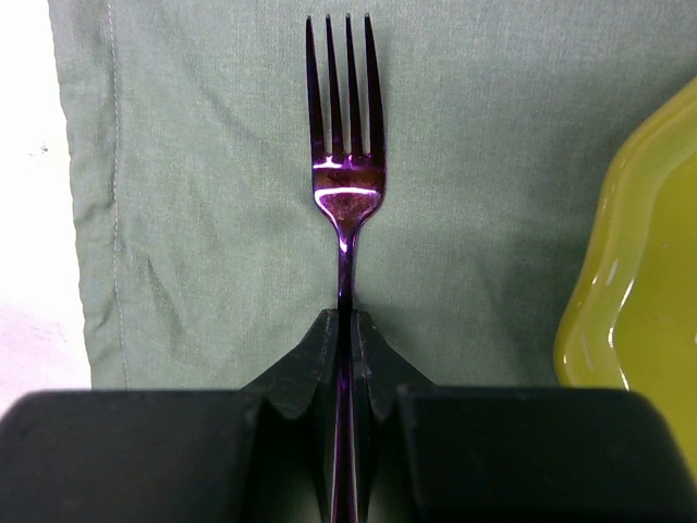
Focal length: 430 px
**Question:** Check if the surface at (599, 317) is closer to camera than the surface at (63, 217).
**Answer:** yes

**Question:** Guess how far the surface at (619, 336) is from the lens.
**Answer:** 4.6 inches

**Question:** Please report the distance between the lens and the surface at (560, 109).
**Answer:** 4.4 inches

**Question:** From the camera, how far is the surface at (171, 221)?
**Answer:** 6.2 inches

